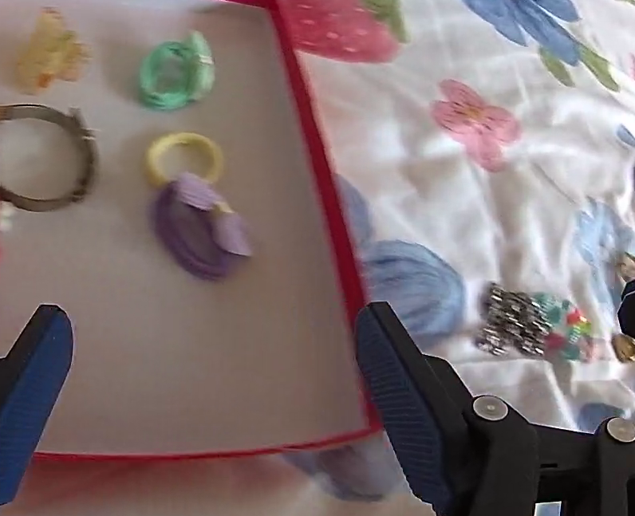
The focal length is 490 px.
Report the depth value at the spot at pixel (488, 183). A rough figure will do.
32 cm.
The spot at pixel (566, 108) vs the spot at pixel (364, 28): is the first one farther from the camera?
Yes.
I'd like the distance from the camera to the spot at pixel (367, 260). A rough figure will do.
25 cm.
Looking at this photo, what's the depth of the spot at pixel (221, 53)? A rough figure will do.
28 cm.
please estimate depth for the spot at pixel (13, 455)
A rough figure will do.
7 cm.
